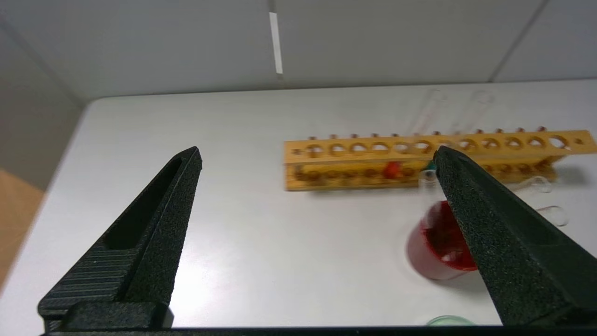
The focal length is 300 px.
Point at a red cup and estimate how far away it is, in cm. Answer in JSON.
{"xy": [440, 234], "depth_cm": 39.8}
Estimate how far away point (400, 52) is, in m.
0.523
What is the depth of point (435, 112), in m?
0.545
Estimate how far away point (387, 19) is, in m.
0.474
